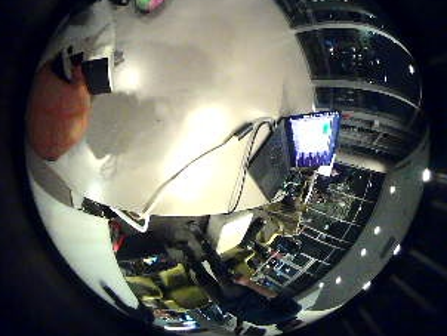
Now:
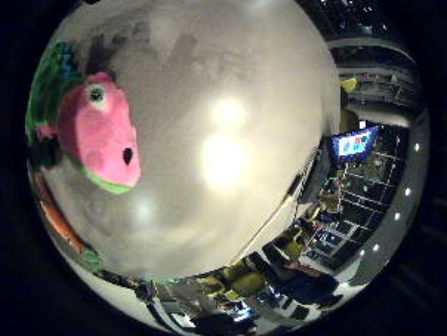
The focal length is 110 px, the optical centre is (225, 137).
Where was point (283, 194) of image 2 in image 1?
[226, 133]
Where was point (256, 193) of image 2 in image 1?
[198, 91]
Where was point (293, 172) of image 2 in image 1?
[242, 115]
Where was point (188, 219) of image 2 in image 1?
[136, 64]
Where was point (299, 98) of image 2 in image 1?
[257, 61]
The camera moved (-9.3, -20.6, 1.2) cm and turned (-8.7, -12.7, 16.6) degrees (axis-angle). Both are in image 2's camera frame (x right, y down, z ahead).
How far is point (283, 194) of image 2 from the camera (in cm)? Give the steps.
Same point in image 1: (226, 133)
Lens distortion: too large to triangulate
Depth: about 24.0 cm
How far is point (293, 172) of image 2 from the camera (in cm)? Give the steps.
Same point in image 1: (242, 115)
Lens distortion: too large to triangulate
Depth: about 24.6 cm
